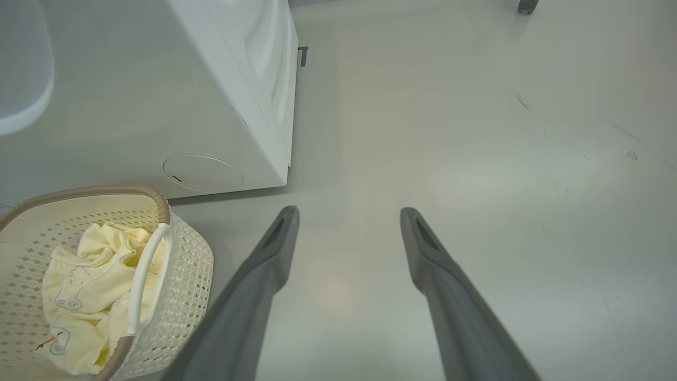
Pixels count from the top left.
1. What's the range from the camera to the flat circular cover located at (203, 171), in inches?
14.3 in
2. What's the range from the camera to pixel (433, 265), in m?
0.079 m
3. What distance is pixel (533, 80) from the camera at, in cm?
51.6 cm
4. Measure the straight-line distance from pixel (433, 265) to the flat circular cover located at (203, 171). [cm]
35.9 cm
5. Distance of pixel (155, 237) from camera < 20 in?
yes
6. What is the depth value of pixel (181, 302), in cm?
29.2 cm
